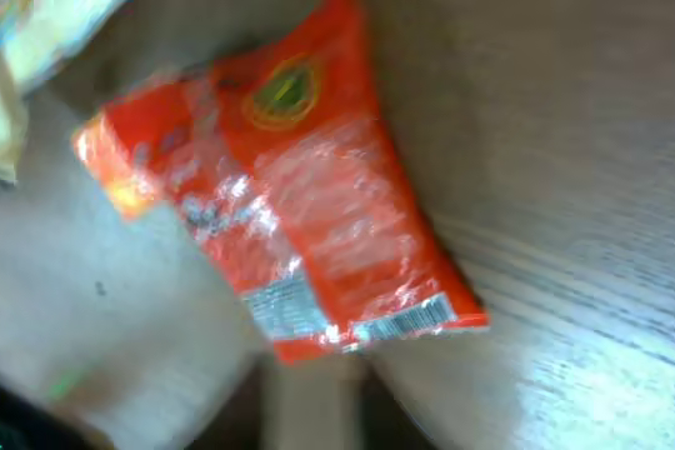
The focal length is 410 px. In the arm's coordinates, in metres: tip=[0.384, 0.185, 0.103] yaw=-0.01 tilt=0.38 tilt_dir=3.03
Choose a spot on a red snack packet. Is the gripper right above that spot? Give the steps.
Red snack packet: pixel (251, 143)
Spot straight below the gripper: (385, 237)
Gap right in the image ~ -0.053 m
Gap up in the image ~ 0.035 m
Image right, in the arm's axes = (cos(yaw), sin(yaw)) = (cos(-0.01), sin(-0.01)) = (1.000, -0.010)
Image up, in the arm's axes = (-sin(yaw), cos(yaw)) = (0.010, 1.000)
Move = gap right * image right + gap up * image up = -0.053 * (1.000, -0.010) + 0.035 * (0.010, 1.000) = (-0.053, 0.036) m
Target = tip + move = (0.384, 0.185) + (-0.053, 0.036) = (0.331, 0.221) m
Distance to move = sqrt((-0.053)**2 + 0.036**2) = 0.064 m
Lined up (within 0.02 m)? 0.064 >= 0.02, so no
